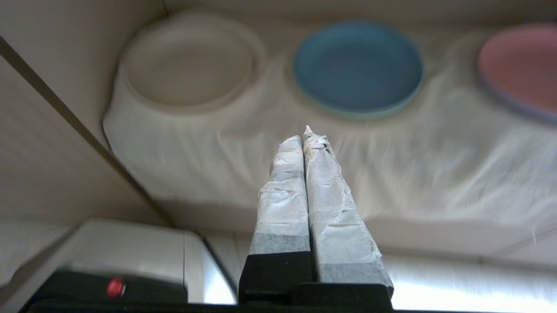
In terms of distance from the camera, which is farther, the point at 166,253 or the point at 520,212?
the point at 166,253

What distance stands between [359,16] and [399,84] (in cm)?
22.9

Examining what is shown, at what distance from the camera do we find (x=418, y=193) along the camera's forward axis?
43.9cm

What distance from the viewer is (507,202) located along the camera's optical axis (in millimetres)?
440

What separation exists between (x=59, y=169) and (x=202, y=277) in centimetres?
31.6

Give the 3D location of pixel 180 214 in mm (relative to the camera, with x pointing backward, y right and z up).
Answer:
(-668, -239, -137)

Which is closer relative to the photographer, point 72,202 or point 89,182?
point 89,182

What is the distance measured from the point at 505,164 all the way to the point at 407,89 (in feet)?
0.591

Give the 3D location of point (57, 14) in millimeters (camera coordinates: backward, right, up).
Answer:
(-351, -283, 181)

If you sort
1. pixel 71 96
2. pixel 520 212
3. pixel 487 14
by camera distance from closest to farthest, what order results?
pixel 71 96
pixel 520 212
pixel 487 14

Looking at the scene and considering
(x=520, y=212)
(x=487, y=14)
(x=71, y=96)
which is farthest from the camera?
(x=487, y=14)

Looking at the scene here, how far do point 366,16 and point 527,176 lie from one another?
398 millimetres

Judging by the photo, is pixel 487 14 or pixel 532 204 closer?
pixel 532 204

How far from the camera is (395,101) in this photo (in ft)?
1.308

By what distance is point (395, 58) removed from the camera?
0.449 metres

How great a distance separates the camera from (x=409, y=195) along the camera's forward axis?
0.446 meters

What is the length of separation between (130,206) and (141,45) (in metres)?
0.338

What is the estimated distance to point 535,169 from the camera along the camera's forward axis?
40.3 cm

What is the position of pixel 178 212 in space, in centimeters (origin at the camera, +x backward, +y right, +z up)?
(-65.6, -24.1, -12.9)

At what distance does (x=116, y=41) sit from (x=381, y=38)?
0.443 m

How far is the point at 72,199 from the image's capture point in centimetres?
60.9

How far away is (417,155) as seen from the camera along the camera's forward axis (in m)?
0.399

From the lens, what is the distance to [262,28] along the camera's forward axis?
553 mm
